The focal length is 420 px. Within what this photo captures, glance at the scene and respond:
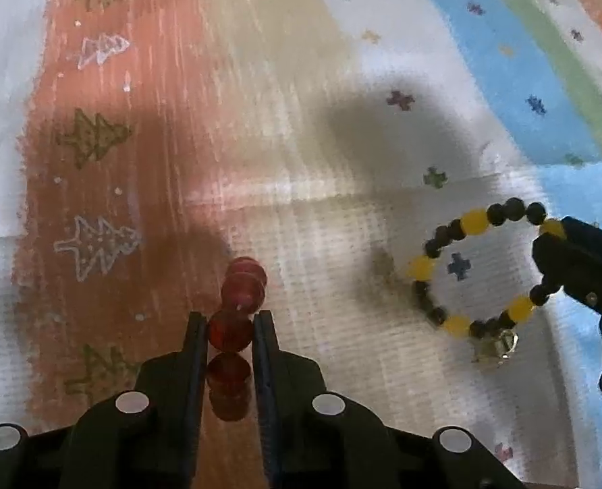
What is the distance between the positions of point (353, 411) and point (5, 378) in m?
0.163

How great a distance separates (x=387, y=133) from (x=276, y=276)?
0.114 meters

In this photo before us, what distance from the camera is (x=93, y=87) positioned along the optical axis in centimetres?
21.1

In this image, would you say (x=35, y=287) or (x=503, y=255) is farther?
(x=503, y=255)

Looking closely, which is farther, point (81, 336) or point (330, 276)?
point (330, 276)

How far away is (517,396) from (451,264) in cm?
9.0

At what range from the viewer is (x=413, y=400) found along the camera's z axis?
0.639ft

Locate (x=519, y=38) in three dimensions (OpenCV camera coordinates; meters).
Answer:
(0.223, -0.193, 0.329)

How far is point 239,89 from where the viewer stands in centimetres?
23.3

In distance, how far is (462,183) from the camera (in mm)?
242

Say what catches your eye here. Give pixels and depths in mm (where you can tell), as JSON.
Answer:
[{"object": "small gold charm", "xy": [499, 347], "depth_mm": 214}, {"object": "red bead bracelet", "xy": [237, 320]}]

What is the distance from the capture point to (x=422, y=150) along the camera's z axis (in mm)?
245

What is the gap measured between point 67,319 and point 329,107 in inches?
7.39

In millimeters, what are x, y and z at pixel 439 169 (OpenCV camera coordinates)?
(86, -44, 242)

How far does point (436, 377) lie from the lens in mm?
201

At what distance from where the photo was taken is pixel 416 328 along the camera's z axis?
208 mm

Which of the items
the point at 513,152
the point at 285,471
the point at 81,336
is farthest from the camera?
the point at 513,152

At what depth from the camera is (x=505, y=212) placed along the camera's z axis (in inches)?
6.12
